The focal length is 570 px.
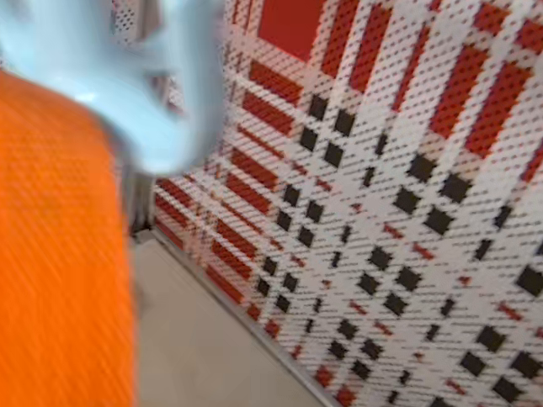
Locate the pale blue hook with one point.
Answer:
(67, 16)

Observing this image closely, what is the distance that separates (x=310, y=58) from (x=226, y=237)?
0.253m

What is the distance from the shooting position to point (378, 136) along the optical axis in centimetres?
55.2

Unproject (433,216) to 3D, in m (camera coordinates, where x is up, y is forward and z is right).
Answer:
(-0.012, 0.545, 0.130)

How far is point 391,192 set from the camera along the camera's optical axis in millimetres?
561

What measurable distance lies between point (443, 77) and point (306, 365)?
35.8cm

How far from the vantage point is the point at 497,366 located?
0.554 m

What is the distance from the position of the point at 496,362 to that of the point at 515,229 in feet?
0.395

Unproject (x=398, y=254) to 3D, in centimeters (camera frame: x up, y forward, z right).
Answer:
(-4.5, 57.9, 10.9)

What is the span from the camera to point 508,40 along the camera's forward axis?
1.501ft

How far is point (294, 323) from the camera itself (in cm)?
70.2

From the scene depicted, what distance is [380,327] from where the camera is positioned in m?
0.622

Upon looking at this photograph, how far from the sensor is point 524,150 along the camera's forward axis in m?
0.478

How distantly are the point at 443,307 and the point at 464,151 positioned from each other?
5.53 inches

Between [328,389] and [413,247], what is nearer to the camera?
[413,247]

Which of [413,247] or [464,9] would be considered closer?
[464,9]

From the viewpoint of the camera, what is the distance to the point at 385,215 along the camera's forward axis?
1.879 ft
